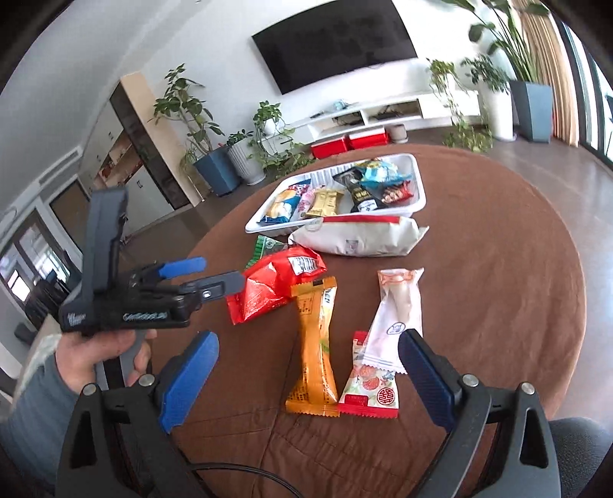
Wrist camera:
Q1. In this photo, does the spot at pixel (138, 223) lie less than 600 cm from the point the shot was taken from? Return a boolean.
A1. True

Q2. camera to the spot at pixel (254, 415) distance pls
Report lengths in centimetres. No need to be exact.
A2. About 17 cm

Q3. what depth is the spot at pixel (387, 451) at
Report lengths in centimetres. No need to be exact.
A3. About 12 cm

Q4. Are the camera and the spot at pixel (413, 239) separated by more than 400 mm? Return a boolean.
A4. False

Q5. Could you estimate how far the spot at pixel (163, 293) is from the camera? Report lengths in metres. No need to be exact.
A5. About 0.13 m

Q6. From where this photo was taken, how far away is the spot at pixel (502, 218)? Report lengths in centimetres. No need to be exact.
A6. About 21 cm

